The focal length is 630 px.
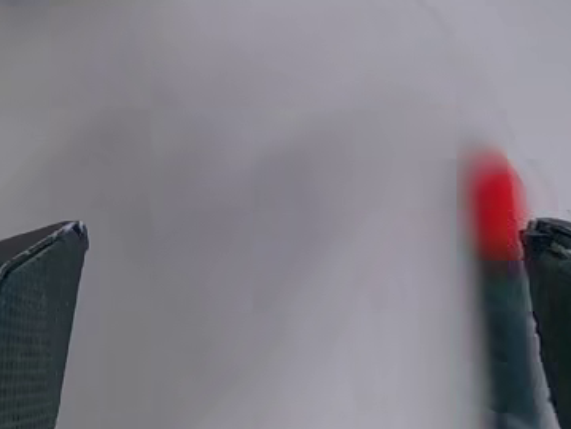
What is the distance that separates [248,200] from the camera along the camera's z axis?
0.544 feet

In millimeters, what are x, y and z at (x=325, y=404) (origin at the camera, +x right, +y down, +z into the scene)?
(10, 48, 162)

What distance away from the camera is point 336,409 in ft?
0.54

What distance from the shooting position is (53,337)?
0.281 feet

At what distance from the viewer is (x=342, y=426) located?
16.3cm

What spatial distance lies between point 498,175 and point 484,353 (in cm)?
6.7

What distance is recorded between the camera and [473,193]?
0.22 metres

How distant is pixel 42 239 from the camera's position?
8.5 cm

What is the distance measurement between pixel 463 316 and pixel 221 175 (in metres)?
0.09

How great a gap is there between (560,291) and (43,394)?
7.2cm

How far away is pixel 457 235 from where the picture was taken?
20.9 cm

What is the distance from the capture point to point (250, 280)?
15.9 centimetres

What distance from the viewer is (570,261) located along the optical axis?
0.09m

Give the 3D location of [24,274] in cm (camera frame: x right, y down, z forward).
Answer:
(-3.2, 0.7, 7.6)

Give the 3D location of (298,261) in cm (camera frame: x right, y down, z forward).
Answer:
(0.3, 1.3, 17.0)
